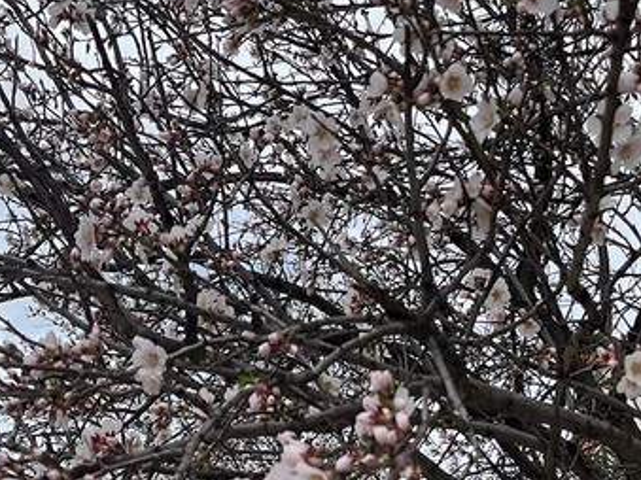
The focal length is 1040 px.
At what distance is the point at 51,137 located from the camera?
15.6 ft

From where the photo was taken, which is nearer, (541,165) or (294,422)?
(294,422)

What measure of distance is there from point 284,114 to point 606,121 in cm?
220

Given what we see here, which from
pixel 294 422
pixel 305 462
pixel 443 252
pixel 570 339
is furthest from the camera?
pixel 443 252

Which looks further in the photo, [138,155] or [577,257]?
[138,155]

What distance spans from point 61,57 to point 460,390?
202 centimetres

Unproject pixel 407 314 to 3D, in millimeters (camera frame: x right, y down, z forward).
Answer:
(212, 183, 2549)

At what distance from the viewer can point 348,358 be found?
239 cm

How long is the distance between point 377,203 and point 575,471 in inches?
52.3

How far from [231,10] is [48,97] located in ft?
8.01

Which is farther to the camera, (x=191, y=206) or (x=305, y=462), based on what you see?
(x=191, y=206)

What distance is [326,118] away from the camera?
11.0 ft

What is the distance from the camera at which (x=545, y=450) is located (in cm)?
297

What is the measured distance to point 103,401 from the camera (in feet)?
11.0

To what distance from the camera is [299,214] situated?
12.7 feet

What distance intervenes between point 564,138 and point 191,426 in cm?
154

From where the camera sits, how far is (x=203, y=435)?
6.68ft

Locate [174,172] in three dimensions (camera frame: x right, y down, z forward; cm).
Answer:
(-54, -25, 385)

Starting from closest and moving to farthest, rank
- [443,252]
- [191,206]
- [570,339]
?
[570,339] → [191,206] → [443,252]

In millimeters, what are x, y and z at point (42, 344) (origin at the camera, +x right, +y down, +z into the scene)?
(-681, 257, 2571)

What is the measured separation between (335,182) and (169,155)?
2.23ft

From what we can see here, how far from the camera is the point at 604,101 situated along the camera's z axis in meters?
2.29

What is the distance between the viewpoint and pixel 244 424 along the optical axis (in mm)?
2729
